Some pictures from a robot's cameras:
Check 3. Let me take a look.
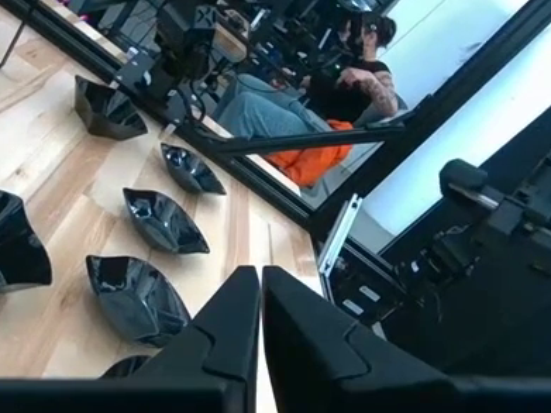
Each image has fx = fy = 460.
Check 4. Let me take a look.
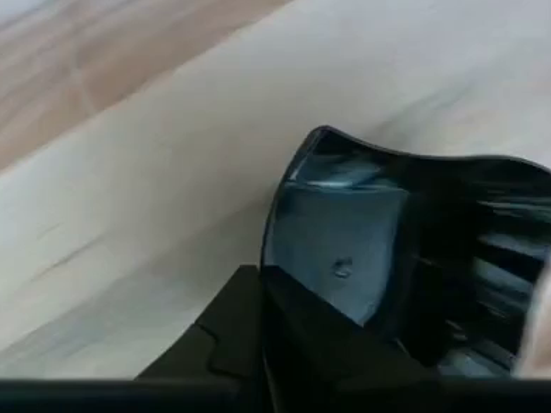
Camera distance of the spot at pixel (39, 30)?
about 0.3 ft
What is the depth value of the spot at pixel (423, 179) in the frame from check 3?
about 12.3 ft
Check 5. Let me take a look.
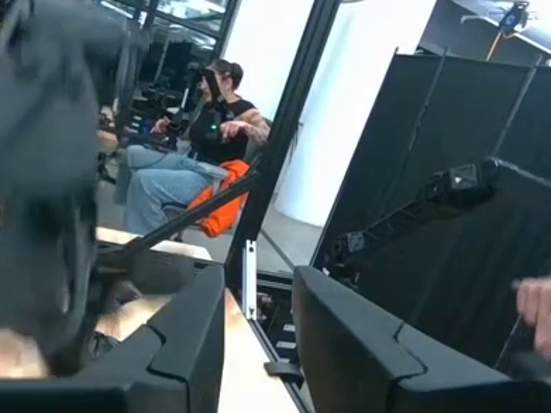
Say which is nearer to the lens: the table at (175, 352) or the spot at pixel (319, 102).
the table at (175, 352)
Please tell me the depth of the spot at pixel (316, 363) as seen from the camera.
about 0.3 ft
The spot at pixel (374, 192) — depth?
about 9.5 ft
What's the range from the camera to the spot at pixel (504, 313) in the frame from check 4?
about 0.4 ft
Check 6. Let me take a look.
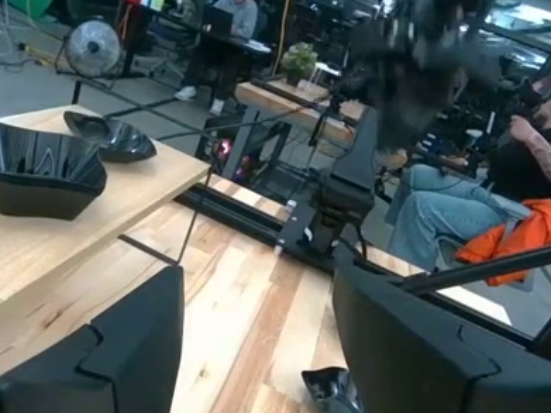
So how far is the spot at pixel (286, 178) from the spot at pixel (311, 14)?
about 5.8 ft
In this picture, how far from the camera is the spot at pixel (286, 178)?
about 9.5 ft
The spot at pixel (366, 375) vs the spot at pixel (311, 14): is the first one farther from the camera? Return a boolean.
false
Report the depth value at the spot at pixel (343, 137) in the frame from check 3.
about 2.4 ft
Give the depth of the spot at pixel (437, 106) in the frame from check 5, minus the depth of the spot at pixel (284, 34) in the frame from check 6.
-4.3 ft
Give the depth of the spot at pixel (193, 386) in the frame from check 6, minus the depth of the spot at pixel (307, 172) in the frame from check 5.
-12.1 ft
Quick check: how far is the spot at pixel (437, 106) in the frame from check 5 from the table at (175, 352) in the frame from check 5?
about 9.0 ft
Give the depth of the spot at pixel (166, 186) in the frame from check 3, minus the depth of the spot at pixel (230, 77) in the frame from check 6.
-10.8 ft
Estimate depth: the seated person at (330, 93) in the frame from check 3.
about 7.6 ft
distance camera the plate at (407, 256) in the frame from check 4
about 0.5 ft
